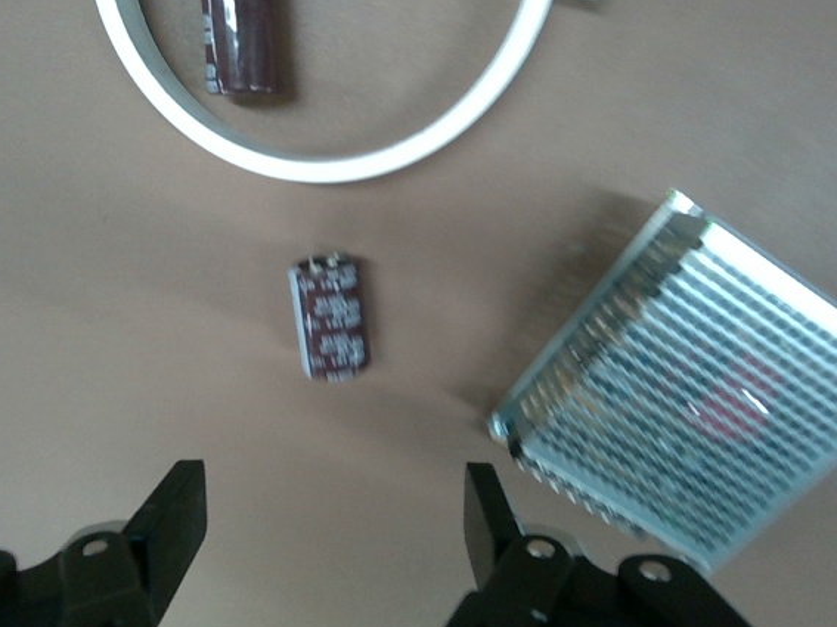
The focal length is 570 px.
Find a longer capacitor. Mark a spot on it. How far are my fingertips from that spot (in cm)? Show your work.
Where the fingertips would meet: pixel (333, 504), depth ≈ 16.4 cm
Longer capacitor: pixel (245, 8), depth ≈ 19.7 cm
Forward = object depth - fingertip depth = 19.7 - 16.4 = 3.3 cm
Right of the fingertips ≈ -3.2 cm
Down from the fingertips ≈ -15.9 cm
Distance = √(forward² + right² + down²) = √(3.3² + (-3.2)² + (-15.9)²) = 16.6 cm
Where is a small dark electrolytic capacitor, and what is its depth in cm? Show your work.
Position in the image: (331, 316)
Edges: (321, 254), (339, 381)
Apparent size = √((339 - 321)² + (381 - 254)²) = 128 px
Real size ≈ 5.4 cm
Depth = focal length × real size / apparent size = 570 × 5.4 / 128 = 24.0 cm
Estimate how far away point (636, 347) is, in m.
0.21
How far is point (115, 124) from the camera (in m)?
0.24
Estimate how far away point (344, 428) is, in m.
0.27
